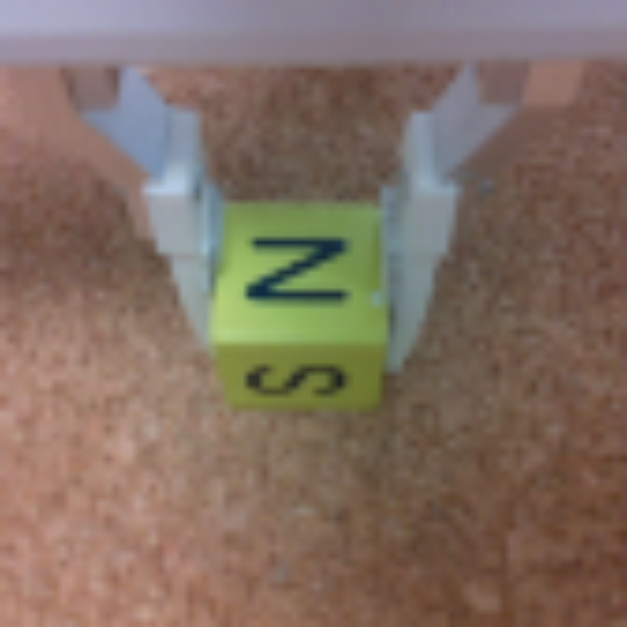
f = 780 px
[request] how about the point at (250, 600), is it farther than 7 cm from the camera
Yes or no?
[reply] Yes
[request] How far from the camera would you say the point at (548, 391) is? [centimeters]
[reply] The camera is 18 cm from the point at (548, 391).
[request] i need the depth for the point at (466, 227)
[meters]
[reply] It's roughly 0.20 m from the lens.
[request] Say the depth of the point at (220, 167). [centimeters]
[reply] I'd say 22 cm.
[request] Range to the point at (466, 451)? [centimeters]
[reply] Roughly 17 cm from the viewpoint.
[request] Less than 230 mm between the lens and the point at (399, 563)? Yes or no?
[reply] Yes
